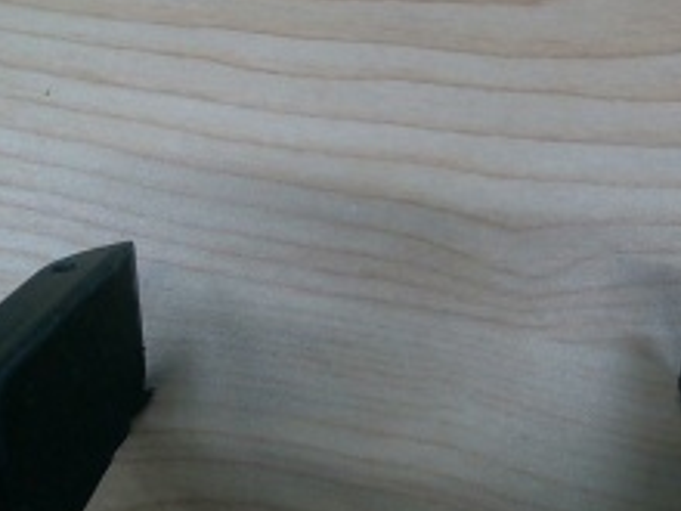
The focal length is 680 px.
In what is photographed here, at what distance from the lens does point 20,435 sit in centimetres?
6.2

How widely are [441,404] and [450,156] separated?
45 millimetres

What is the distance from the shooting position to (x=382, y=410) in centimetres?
9.9

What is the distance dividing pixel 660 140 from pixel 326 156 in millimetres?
60

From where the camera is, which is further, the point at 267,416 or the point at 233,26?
the point at 233,26

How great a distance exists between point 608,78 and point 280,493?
0.095 metres

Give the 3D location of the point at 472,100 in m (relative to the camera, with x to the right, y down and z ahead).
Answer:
(0.025, -0.029, 0.125)

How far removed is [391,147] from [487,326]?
1.46 inches

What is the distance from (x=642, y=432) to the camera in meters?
0.097

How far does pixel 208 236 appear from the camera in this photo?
0.113 m

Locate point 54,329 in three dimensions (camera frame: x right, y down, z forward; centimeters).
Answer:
(-2.9, 0.7, 6.7)

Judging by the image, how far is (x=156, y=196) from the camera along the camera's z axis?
11.7cm

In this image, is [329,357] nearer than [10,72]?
Yes

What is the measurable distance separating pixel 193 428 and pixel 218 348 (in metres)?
0.013

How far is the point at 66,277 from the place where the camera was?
0.077 m

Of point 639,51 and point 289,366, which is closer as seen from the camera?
point 289,366

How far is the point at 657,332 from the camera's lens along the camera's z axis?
103 millimetres

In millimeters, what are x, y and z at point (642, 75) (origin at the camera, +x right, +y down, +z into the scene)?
(58, -34, 127)

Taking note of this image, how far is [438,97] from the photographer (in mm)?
125

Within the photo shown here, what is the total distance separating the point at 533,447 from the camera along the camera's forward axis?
9.6 centimetres

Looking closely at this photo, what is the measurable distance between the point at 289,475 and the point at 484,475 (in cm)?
2.7
